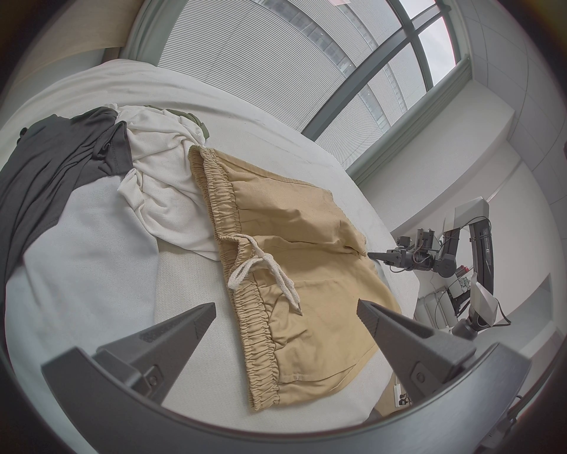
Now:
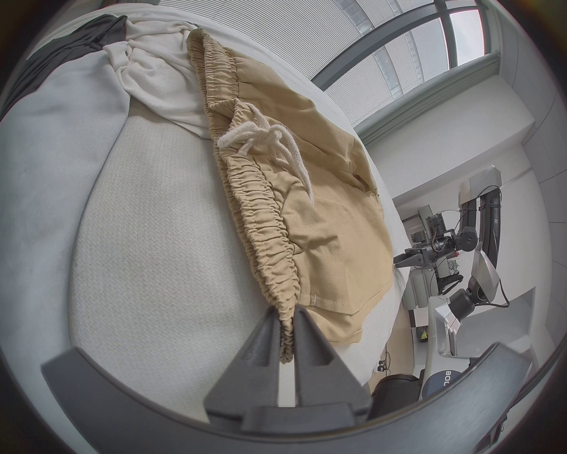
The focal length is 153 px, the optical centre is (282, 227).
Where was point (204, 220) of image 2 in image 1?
[227, 329]
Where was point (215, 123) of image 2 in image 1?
[223, 249]
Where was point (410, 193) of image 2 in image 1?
[408, 222]
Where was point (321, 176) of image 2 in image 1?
[313, 259]
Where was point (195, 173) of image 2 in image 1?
[216, 295]
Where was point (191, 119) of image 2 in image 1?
[206, 247]
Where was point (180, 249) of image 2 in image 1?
[216, 349]
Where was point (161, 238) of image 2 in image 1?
[204, 345]
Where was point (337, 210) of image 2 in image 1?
[326, 288]
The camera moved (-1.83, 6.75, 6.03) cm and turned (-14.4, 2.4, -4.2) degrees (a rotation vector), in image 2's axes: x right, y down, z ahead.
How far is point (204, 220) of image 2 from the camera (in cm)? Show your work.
In image 1: (227, 329)
Lens distortion: too large to triangulate
Depth ≈ 9.1 cm
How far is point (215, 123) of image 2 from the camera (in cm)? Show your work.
In image 1: (223, 249)
Lens distortion: too large to triangulate
Depth ≈ 10.5 cm
